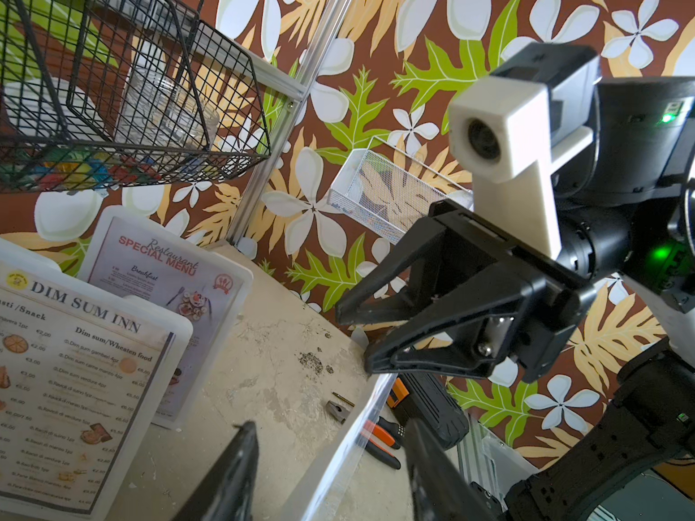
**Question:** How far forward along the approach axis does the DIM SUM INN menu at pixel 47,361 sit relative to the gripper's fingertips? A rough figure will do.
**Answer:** 119 mm.

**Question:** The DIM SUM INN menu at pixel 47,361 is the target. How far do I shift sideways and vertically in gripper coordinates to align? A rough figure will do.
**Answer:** Left 230 mm, down 84 mm.

